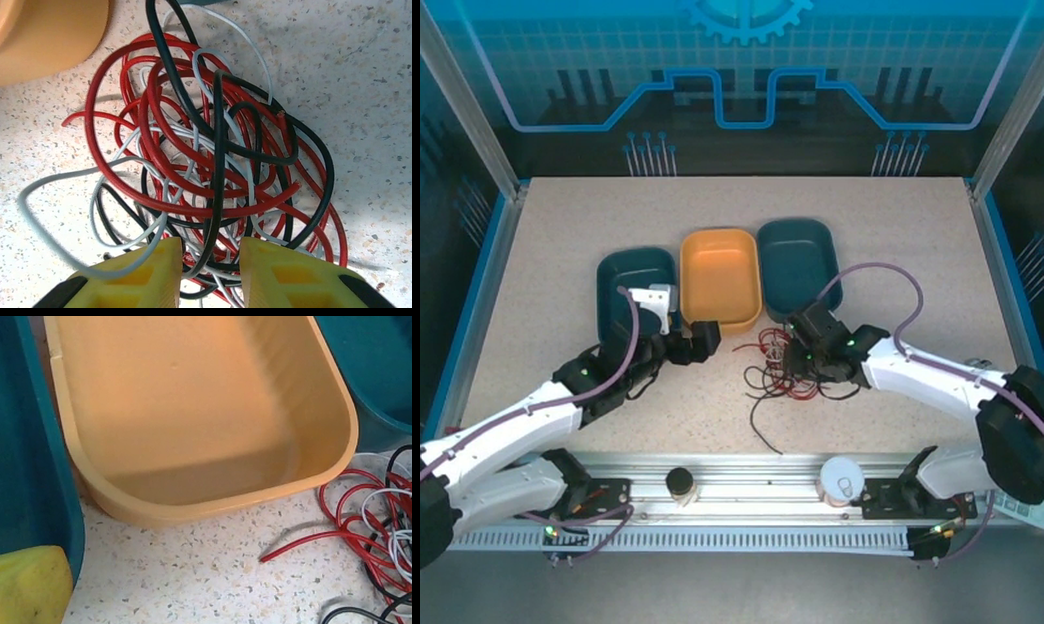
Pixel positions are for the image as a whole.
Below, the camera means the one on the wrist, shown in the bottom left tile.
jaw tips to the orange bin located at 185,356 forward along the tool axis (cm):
22
